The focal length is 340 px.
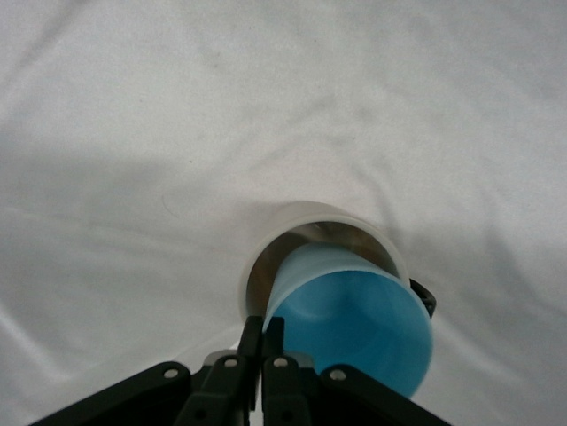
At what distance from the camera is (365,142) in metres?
0.258

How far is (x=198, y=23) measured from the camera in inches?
9.47

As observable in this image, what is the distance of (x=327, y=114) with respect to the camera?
25.4cm

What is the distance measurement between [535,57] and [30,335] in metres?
0.445

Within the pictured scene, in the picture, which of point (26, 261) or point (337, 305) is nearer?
point (337, 305)

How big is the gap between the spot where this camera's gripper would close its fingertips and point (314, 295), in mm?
82

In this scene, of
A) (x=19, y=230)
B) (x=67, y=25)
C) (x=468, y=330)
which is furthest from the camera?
(x=468, y=330)

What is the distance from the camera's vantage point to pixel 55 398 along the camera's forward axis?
284 millimetres

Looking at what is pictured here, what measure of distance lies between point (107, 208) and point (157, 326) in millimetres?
101

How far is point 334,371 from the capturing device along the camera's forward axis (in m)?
0.111

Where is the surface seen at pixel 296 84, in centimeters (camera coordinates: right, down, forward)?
(0.7, -9.6, 25.0)

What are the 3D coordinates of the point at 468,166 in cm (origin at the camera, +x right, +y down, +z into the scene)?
(14.0, -3.9, 26.3)

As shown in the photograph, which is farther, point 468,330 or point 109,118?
point 468,330

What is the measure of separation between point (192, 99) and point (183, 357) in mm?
204

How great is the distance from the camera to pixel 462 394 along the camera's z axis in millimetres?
295

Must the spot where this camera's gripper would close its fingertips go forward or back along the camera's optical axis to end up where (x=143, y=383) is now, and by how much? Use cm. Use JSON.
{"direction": "back", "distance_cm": 6.0}

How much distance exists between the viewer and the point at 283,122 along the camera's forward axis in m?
0.254

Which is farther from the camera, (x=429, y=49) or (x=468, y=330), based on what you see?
(x=468, y=330)

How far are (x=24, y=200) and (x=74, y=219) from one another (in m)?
0.039

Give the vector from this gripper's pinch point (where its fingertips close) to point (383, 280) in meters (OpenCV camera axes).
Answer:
(0.067, -0.025, 0.036)

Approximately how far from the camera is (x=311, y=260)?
198 mm

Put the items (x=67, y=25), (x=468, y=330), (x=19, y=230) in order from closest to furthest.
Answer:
(x=67, y=25) → (x=19, y=230) → (x=468, y=330)

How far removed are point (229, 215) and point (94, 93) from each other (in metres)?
0.130

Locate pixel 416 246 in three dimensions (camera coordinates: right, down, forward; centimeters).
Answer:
(10.4, 2.3, 27.2)

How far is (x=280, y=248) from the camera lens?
0.885 feet

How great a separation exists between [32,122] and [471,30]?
326 mm

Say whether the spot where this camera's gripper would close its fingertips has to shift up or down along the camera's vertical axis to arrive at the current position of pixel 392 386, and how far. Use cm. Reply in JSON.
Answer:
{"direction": "down", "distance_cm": 2.3}
